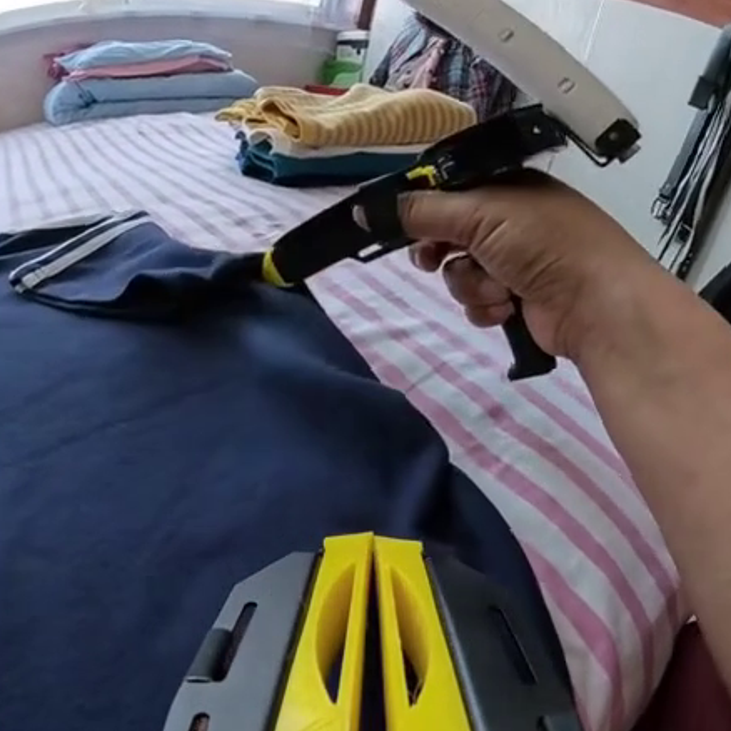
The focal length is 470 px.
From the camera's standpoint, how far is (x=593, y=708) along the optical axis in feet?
0.70

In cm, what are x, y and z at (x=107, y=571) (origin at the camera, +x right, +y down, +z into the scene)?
(-15.0, 10.7, 22.6)

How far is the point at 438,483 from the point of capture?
0.889ft

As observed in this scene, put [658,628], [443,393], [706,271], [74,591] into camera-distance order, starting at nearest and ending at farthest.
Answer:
1. [74,591]
2. [658,628]
3. [443,393]
4. [706,271]

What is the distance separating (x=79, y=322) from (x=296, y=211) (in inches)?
18.22

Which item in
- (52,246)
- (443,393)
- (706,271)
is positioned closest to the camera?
(443,393)

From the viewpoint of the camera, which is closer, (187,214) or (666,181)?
(187,214)

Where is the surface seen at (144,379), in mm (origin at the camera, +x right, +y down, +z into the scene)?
(-188, 3, 386)

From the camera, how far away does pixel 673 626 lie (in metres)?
0.29

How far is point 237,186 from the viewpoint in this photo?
959 mm

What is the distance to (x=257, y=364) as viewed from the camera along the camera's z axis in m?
0.42

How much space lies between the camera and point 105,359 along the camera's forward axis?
15.92 inches

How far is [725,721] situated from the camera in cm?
22.1

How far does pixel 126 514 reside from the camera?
0.869 ft

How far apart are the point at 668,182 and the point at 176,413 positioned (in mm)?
2058

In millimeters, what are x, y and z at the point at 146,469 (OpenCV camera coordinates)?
(-152, 63, 300)

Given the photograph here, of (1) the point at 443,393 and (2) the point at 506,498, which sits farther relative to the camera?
(1) the point at 443,393

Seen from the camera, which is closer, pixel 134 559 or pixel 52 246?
pixel 134 559

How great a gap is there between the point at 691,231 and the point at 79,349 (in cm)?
204.3

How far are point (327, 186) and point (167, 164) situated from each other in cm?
41.4

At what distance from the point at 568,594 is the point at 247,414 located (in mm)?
270

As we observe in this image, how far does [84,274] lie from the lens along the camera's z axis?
0.54 meters

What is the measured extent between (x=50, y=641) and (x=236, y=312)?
33.7 centimetres
